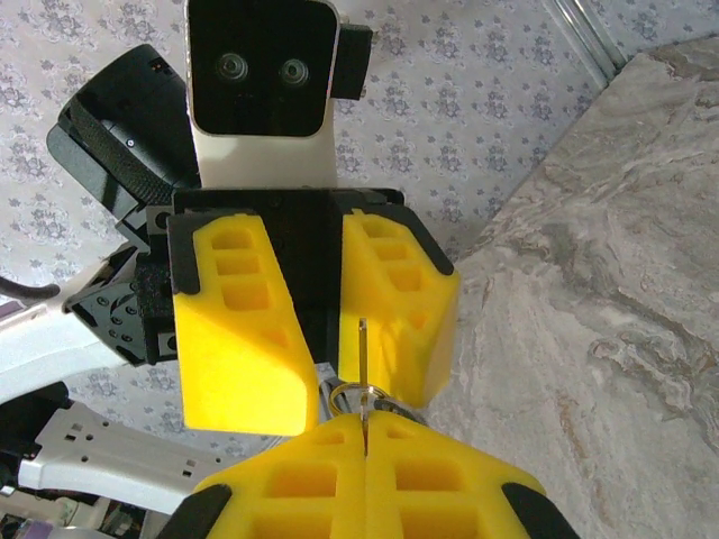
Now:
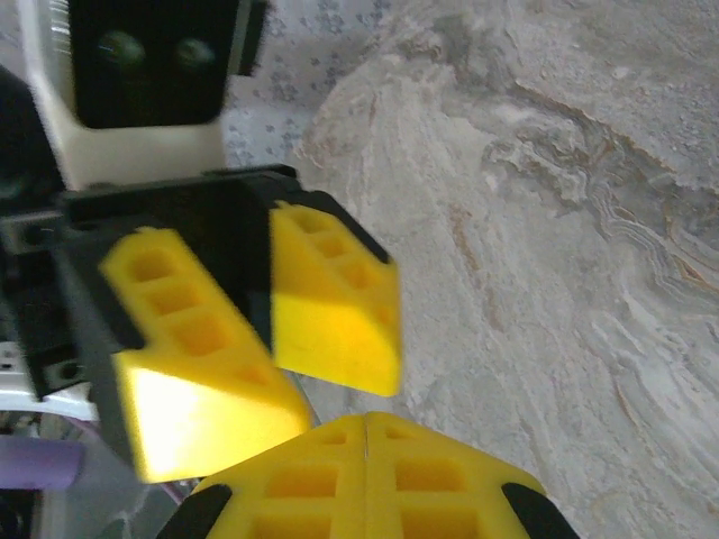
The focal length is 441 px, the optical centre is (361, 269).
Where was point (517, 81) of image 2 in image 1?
[619, 289]
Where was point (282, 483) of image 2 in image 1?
on the gripper
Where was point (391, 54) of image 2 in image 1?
[504, 247]
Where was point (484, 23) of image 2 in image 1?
[588, 234]
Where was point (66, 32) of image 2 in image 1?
moved
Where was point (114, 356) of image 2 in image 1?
moved
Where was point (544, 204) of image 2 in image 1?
[649, 406]
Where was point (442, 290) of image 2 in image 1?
[549, 472]
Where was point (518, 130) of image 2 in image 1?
[622, 333]
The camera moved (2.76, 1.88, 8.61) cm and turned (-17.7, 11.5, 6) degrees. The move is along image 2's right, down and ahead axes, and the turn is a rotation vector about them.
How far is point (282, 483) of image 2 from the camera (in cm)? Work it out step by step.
In image 1: it moves with the camera, so can't triangulate
Depth by eye ≈ 7.1 cm
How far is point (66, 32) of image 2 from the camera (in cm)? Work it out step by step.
In image 1: it moved, so can't triangulate
Depth by eye ≈ 9.6 cm
